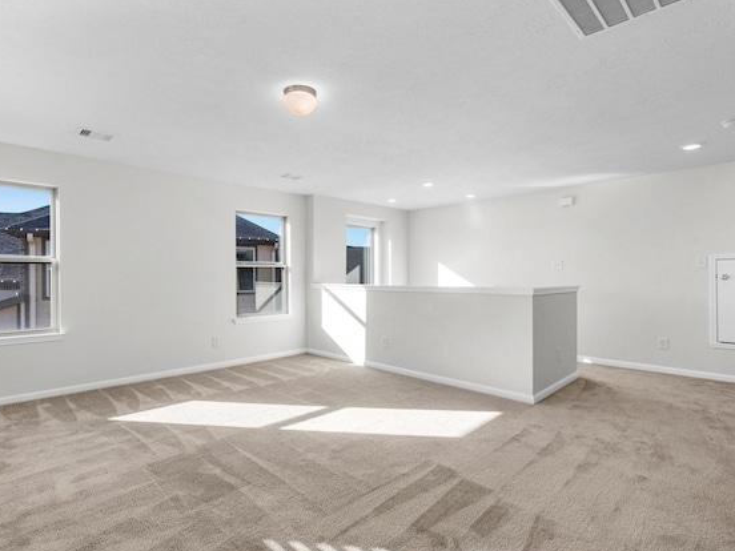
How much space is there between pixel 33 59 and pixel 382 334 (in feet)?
13.3

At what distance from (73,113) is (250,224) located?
274 cm

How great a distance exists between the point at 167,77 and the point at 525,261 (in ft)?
16.9

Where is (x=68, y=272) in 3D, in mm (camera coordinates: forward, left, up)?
(3887, 2964, 33)

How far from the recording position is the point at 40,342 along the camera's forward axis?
12.3 ft

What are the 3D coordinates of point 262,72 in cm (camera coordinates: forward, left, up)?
(236, 62, 120)

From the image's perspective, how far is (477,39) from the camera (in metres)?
2.08

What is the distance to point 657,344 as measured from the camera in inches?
194

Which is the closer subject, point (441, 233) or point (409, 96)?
point (409, 96)

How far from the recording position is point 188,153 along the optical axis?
154 inches

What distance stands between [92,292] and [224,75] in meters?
2.92

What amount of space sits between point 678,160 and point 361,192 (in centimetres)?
365

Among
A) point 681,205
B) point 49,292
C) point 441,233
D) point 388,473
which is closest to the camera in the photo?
point 388,473

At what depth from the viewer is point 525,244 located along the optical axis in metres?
5.99

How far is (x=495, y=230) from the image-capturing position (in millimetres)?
6327

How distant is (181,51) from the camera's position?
2108mm

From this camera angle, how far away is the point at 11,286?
12.1ft

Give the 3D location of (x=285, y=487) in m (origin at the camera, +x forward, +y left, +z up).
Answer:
(2.22, 0.45, -1.17)

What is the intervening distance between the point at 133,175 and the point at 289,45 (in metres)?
3.12

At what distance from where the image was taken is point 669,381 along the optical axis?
14.7ft

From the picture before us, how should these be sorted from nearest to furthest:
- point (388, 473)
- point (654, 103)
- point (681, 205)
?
point (388, 473)
point (654, 103)
point (681, 205)

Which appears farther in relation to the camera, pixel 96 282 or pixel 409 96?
pixel 96 282

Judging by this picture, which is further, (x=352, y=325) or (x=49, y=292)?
(x=352, y=325)
